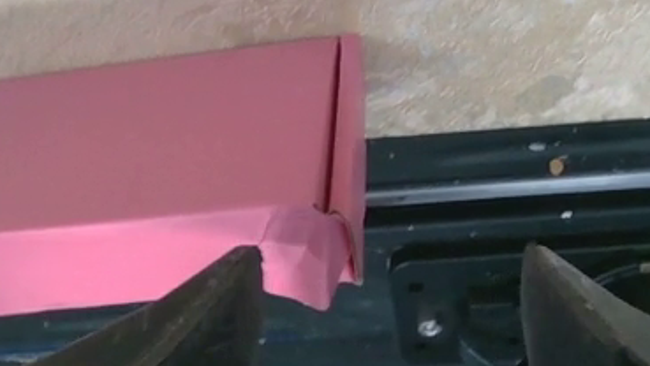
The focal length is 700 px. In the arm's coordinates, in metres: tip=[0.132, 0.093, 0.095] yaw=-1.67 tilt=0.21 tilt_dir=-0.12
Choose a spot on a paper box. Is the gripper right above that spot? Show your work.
Paper box: at (90, 187)
Spot straight below the gripper: (391, 52)
Error right in the picture ≈ -0.073 m
Error up in the picture ≈ -0.001 m
Picture right, in the arm's axes = (cos(yaw), sin(yaw)) = (cos(-1.67), sin(-1.67)) = (-0.099, -0.995)
Picture up, in the arm's axes = (-sin(yaw), cos(yaw)) = (0.995, -0.099)
Move = error right · picture right + error up · picture up = -0.073 · (-0.099, -0.995) + (-0.001) · (0.995, -0.099) = (0.006, 0.073) m
Target = tip + move = (0.132, 0.093) + (0.006, 0.073) = (0.138, 0.166) m
Distance to move = √(0.006² + 0.073²) = 0.073 m
Lined up (within 0.02 m)? 0.073 ≥ 0.02, so no
